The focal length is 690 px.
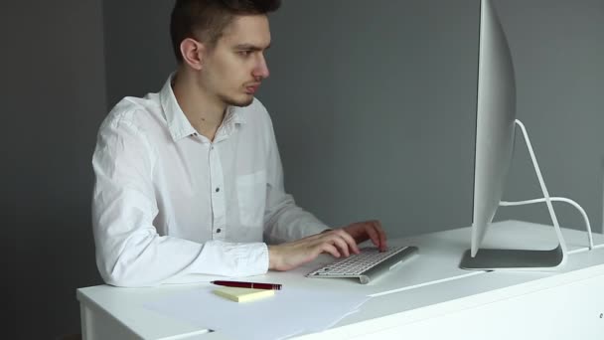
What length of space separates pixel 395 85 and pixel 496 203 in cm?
103

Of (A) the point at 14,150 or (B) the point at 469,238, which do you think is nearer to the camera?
(B) the point at 469,238

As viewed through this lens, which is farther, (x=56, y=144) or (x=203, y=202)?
(x=56, y=144)

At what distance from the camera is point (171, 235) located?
1643 millimetres

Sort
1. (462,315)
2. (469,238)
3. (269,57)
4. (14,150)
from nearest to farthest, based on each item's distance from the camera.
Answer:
(462,315), (469,238), (269,57), (14,150)

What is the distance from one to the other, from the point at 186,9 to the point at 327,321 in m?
0.99

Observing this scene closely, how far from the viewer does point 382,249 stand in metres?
1.43

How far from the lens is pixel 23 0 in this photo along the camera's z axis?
3686mm

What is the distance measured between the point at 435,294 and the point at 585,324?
0.38m

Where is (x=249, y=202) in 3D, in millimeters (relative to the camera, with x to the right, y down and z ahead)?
(-137, 85, 1812)

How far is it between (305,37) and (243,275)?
5.15ft

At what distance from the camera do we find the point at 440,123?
219 cm

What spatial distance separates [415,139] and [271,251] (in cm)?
111

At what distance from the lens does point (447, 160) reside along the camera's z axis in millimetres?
2180

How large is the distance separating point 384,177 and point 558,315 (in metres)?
1.21

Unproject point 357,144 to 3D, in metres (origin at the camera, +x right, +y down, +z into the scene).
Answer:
(0.20, -0.09, 2.46)

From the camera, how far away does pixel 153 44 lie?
12.3ft

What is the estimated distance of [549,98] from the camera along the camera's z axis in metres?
1.92

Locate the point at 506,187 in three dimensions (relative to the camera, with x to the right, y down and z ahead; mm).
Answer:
(596, 51, 2016)

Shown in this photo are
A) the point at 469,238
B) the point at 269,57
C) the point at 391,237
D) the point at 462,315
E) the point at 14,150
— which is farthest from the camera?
the point at 14,150

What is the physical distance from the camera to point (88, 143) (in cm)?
396

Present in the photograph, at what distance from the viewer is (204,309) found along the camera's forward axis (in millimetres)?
1026

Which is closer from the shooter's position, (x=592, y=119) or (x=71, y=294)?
(x=592, y=119)
